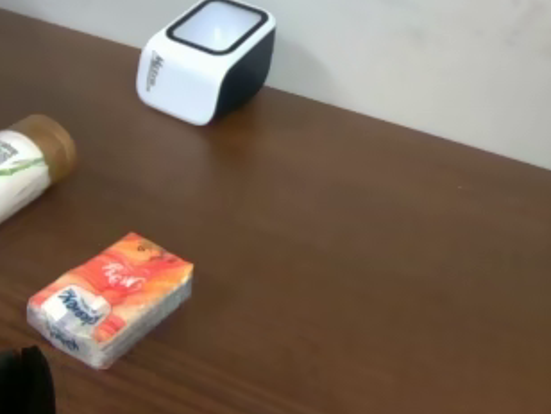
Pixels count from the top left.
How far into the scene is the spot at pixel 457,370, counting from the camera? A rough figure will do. Approx. 33cm.
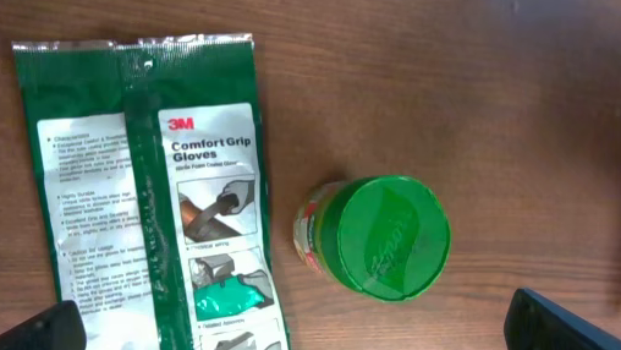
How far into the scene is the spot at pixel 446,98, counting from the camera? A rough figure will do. Approx. 33cm.
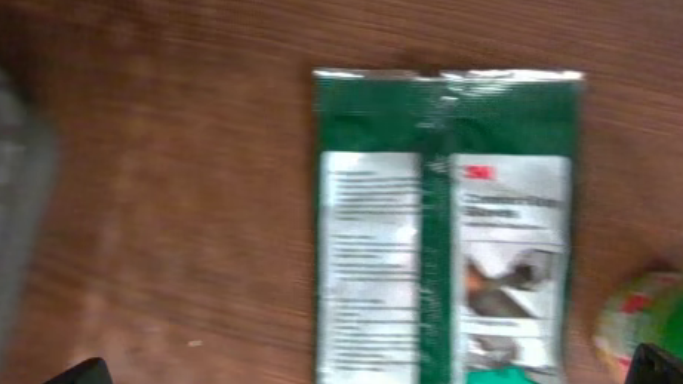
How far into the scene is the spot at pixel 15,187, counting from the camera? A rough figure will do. Approx. 26cm.
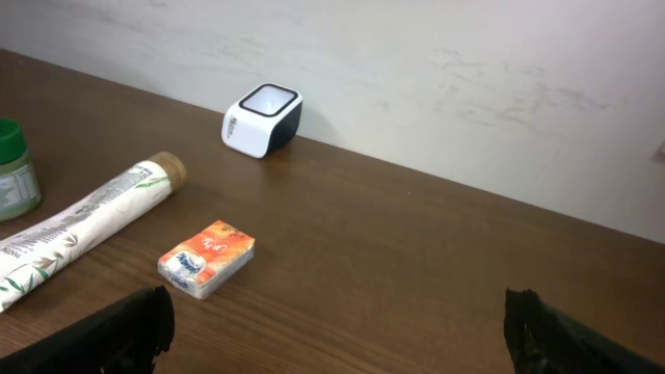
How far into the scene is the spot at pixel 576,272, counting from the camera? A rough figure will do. Approx. 43cm.
